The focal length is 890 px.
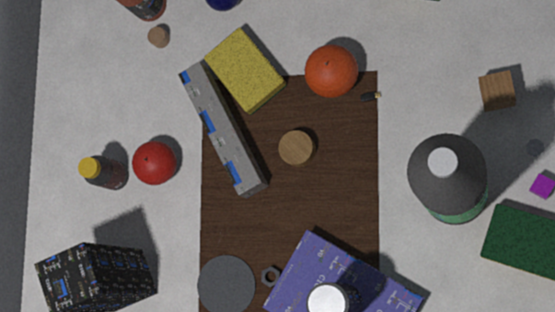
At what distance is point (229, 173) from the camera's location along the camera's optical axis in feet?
4.175

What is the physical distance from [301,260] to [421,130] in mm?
248

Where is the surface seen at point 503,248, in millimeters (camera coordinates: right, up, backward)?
(296, -120, -1184)

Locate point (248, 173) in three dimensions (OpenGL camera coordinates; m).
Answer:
(-0.041, -0.025, -1.266)

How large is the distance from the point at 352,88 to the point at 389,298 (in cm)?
30.5

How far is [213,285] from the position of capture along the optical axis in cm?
129.6

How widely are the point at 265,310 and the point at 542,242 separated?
1.280ft

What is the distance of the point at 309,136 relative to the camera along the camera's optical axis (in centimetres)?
129.9

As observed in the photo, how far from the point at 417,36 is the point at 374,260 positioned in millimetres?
326

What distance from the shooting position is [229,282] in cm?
129.1

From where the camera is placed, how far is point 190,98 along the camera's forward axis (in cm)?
130.3

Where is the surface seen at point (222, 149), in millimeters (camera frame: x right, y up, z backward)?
(-80, 9, -1280)

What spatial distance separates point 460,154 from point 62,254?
52.1 centimetres

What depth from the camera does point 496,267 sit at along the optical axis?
1214mm

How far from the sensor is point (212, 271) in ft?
4.263

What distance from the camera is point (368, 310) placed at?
3.973 feet

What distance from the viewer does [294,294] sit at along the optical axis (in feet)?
4.060
